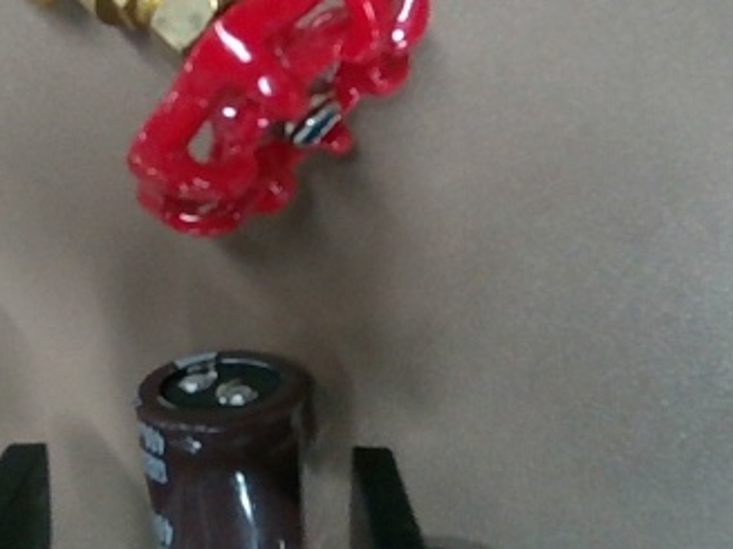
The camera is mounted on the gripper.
**Tell me the distance between the electrolytic capacitor seen at (225, 520) and the spot at pixel (539, 500).**
6.4 cm

**Estimate depth: the spot at pixel (52, 202).**
15.8 cm

**Work out how far the spot at pixel (669, 162) is from the camera's viewpoint.**
15.2 cm

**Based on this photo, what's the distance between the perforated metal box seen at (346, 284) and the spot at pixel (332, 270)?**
No perforated metal box in view

**Distance between the red-handled brass valve seen at (279, 81) and the spot at pixel (50, 352) please**
9.2 cm

